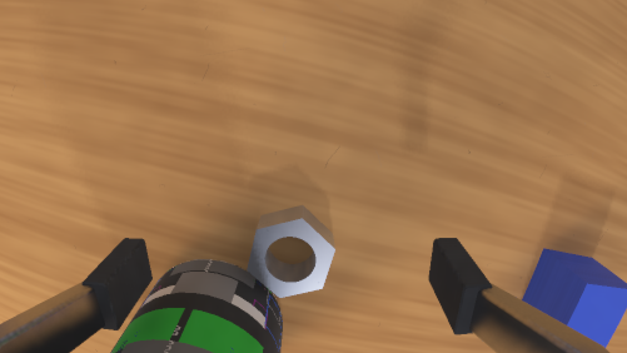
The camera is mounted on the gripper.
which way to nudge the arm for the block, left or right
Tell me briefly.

From what I can see, right.

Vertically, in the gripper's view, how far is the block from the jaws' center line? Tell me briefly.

Jog 0.9 in down.

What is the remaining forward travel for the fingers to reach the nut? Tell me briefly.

Roughly 1.1 in ahead of the tips.

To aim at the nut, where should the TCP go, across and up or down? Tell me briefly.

Translate 0.1 in to the left and 0.8 in down.

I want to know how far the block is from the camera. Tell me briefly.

It's 5.5 in away.

